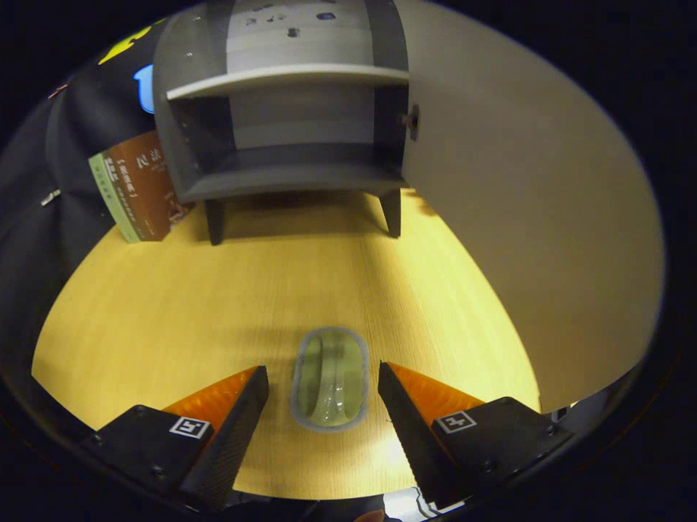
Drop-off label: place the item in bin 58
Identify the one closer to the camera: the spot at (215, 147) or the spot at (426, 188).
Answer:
The closer one is the spot at (426, 188).
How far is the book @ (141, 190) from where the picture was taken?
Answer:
It's 32.5 centimeters away.
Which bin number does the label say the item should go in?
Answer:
The label says the item should go in bin 58.
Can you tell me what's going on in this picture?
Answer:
A gripper with black and orange jaws is positioned over a small green oval object on a wooden surface, with an open grey cabinet on legs and a book behind it.
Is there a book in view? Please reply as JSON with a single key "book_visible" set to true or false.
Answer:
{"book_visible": true}
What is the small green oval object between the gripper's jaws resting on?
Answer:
The green oval object is resting on the wooden table.
